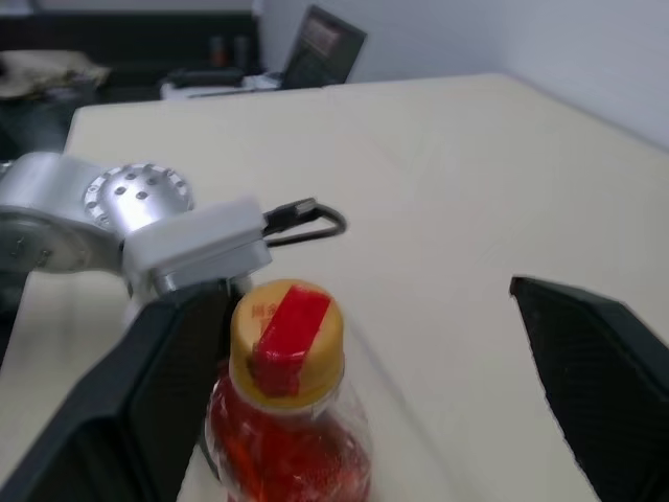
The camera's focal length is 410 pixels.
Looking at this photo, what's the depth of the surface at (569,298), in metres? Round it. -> approx. 0.08m
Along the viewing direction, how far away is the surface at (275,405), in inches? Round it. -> approx. 4in
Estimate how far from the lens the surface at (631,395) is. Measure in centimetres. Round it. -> approx. 6cm
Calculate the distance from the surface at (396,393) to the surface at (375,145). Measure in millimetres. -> approx. 356mm
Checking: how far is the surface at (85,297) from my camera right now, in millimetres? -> approx. 319mm
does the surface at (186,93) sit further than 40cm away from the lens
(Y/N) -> Y
